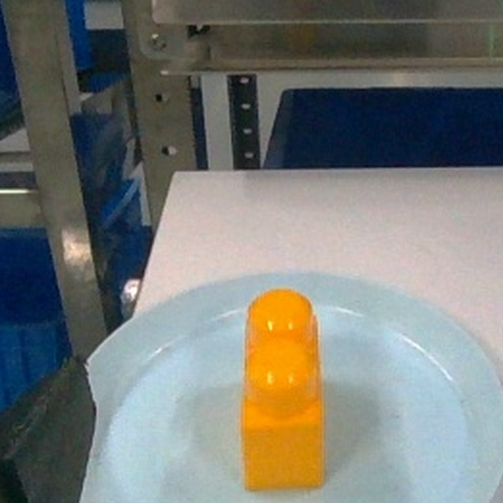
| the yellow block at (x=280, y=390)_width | 1.2 inches |
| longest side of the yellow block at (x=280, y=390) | 3.1 inches |
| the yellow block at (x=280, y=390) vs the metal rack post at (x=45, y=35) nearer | the yellow block |
